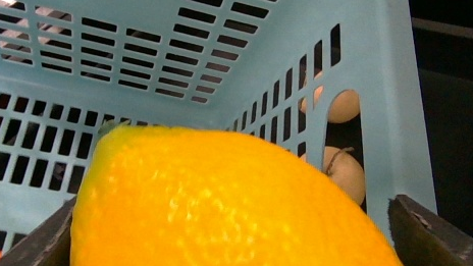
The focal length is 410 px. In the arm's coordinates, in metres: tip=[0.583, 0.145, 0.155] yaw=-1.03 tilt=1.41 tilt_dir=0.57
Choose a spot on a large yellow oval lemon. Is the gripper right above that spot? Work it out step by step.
Large yellow oval lemon: pixel (233, 235)
Going straight down, the gripper lands at: (235, 209)
Gap right in the image: about 0.001 m
Gap up in the image: about -0.024 m
Image right, in the arm's axes = (cos(yaw), sin(yaw)) = (cos(-1.03), sin(-1.03)) = (0.515, -0.857)
Image up, in the arm's axes = (-sin(yaw), cos(yaw)) = (0.857, 0.515)
Move = gap right * image right + gap up * image up = 0.001 * (0.515, -0.857) + (-0.024) * (0.857, 0.515) = (-0.020, -0.013) m
New position = tip + move = (0.583, 0.145) + (-0.020, -0.013) = (0.563, 0.132) m
Length of the move = sqrt((-0.020)^2 + (-0.013)^2) = 0.024 m
Lined up (within 0.02 m)? 0.024 >= 0.02, so no
